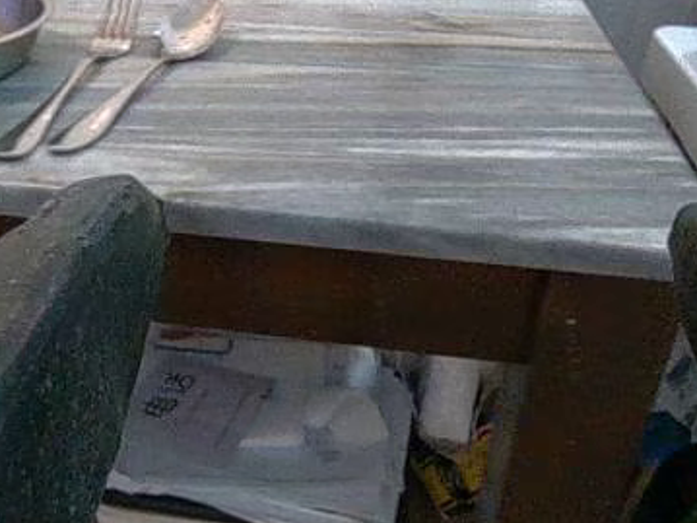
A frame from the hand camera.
(1) If you stretched a string from point [10, 490] straight to point [212, 494], how long would it be?
Solution: 75.9 centimetres
(2) The steel fork is how far from the camera?
Solution: 40.7 centimetres
(3) Give a pixel on the steel spoon, and its distance along the optical axis in cm.
Solution: [195, 28], 45.5 centimetres
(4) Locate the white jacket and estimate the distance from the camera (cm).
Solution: Not in this picture
